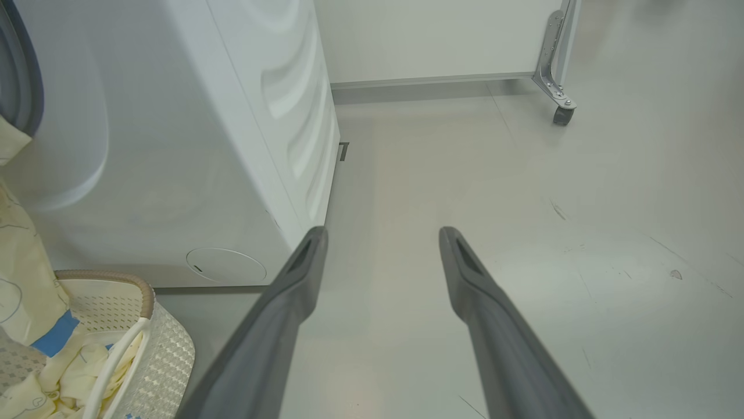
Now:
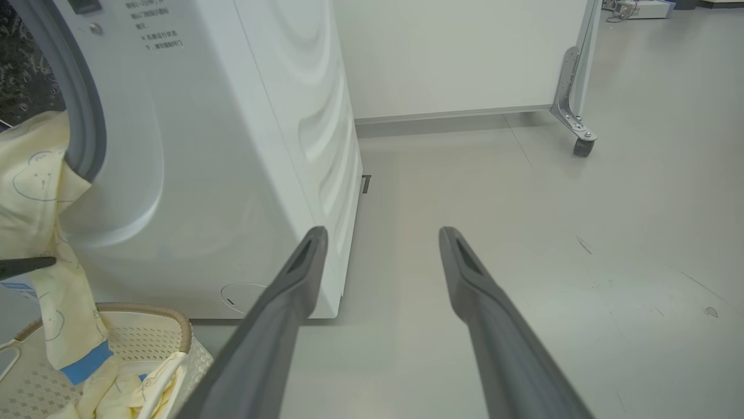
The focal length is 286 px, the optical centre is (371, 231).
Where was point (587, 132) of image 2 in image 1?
[567, 101]
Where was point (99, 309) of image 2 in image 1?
[58, 278]
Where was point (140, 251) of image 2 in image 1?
[93, 214]
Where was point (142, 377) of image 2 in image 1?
[108, 347]
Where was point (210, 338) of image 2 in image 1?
[180, 308]
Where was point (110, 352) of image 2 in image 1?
[76, 323]
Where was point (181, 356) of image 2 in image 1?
[142, 321]
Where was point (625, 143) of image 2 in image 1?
[604, 113]
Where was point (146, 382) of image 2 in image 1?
[112, 351]
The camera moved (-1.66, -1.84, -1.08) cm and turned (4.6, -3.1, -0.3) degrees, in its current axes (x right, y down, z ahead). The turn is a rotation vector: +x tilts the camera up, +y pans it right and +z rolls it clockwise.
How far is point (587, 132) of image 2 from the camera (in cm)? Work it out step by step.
Match in image 1: (567, 101)
Lens distortion: small
Corrected for the turn = (567, 101) rotated by (-4.6, 3.1, 0.3) degrees = (584, 124)
Parallax in y = 124 - 132 = -8 px, too small to triangulate
Estimated depth ≈ 72.2 cm
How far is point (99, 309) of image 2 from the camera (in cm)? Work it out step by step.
Match in image 1: (58, 278)
Lens distortion: too large to triangulate
Estimated depth ≈ 38.1 cm
